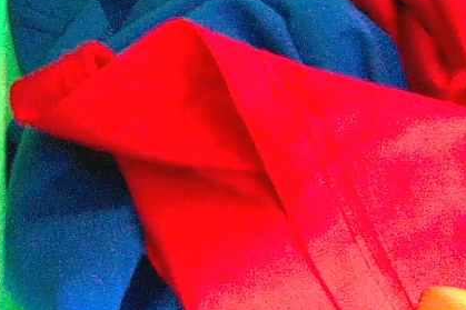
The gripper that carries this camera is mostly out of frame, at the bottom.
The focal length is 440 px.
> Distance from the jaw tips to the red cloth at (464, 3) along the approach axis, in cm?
8.9 centimetres
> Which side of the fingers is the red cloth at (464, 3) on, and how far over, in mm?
right 92 millimetres
